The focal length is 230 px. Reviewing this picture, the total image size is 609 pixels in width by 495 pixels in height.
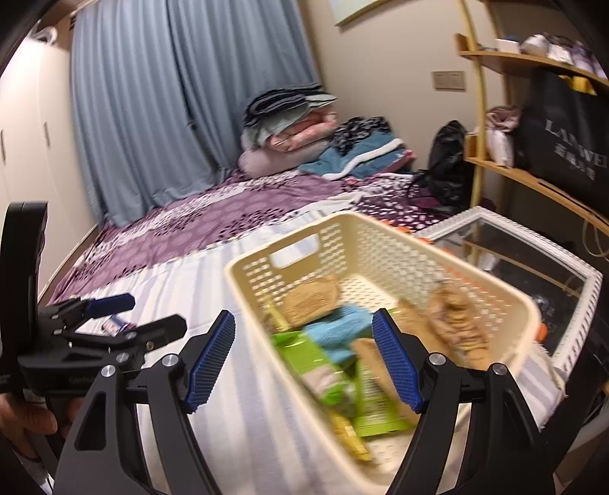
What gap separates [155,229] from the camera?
104.5 cm

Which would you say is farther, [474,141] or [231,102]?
[231,102]

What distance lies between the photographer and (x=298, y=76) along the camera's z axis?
4.573ft

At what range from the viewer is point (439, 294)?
17.6cm

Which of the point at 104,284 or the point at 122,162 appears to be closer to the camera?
the point at 104,284

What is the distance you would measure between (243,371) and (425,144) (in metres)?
1.168

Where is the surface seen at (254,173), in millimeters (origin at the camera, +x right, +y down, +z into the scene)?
(-298, -475, 1347)

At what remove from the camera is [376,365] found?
0.491 feet

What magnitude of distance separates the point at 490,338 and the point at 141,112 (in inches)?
71.54

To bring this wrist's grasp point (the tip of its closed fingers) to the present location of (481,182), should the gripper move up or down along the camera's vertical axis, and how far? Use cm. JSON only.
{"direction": "up", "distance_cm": 23.1}

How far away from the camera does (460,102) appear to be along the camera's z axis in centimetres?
63.8

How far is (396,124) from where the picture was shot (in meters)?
1.057

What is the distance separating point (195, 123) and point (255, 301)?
144.5cm

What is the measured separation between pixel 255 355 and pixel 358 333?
0.138 metres

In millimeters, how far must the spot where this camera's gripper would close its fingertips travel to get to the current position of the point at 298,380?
62

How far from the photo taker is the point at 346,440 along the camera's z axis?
5.04 inches

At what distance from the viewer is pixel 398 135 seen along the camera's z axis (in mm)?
1086

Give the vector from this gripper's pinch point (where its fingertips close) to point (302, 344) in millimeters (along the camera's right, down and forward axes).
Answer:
(-2, 33, 37)

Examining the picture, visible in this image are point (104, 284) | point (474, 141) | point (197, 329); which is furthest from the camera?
point (104, 284)

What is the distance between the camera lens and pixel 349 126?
114.4cm

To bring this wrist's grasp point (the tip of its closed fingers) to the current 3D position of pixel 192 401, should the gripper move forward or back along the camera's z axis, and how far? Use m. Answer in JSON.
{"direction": "back", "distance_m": 0.070}

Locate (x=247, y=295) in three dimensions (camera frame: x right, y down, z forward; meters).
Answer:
(-0.070, 0.055, 0.285)

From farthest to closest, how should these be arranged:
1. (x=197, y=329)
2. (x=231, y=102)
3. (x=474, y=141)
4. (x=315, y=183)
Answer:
1. (x=231, y=102)
2. (x=315, y=183)
3. (x=474, y=141)
4. (x=197, y=329)

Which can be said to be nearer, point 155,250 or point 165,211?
point 155,250

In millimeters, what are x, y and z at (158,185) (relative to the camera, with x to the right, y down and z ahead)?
(-991, -451, 1340)

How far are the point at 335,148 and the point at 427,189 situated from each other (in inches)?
23.91

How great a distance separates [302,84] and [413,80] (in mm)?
644
